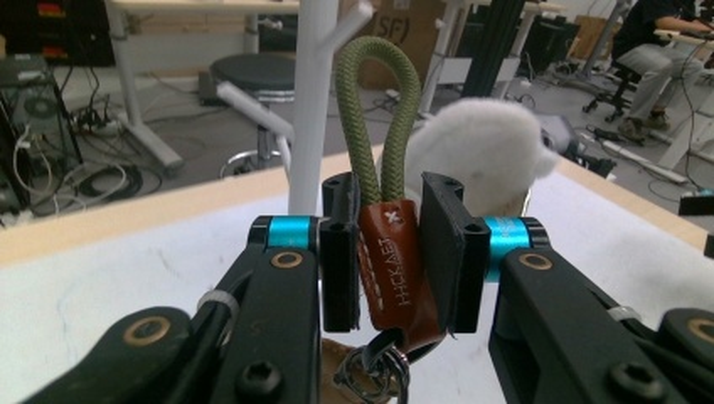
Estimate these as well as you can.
the brown leather key fob vs pixel <681, 150> nearer camera ... brown leather key fob
